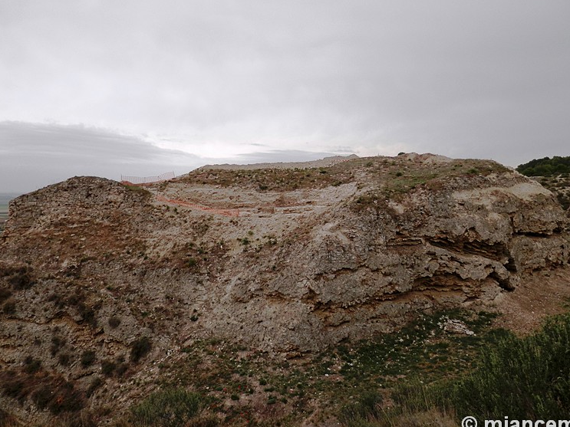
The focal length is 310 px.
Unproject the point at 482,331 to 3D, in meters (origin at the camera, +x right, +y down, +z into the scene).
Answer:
(10.55, 6.29, 16.59)

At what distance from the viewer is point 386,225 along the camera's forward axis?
1983 centimetres

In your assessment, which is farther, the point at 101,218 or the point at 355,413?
the point at 101,218

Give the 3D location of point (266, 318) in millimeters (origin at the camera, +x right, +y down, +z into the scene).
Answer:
(-1015, 5820, 17342)

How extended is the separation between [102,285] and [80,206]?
862 cm

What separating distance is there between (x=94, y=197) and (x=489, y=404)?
2911cm

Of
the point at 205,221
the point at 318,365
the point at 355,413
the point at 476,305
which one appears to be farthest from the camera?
the point at 205,221

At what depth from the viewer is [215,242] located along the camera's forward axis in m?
23.3

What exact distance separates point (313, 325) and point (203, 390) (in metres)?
6.06

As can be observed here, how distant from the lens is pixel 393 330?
17.1 m

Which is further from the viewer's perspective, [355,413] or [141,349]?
[141,349]

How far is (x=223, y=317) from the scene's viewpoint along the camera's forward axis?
729 inches

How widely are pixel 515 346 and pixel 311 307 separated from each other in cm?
1009

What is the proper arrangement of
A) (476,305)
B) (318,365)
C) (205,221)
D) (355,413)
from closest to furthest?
(355,413) < (318,365) < (476,305) < (205,221)

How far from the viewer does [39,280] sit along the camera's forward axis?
70.1ft

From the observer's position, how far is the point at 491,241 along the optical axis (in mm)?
19713

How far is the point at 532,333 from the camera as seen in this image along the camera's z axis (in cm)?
1587

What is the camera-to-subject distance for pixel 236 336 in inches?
683

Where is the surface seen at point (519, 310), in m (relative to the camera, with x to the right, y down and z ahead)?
(13.76, 5.71, 18.21)

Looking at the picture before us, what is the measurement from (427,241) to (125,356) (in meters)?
19.3

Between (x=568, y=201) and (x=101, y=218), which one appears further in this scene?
(x=568, y=201)

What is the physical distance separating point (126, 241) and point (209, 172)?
1159 centimetres

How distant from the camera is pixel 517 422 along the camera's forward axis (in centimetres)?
641
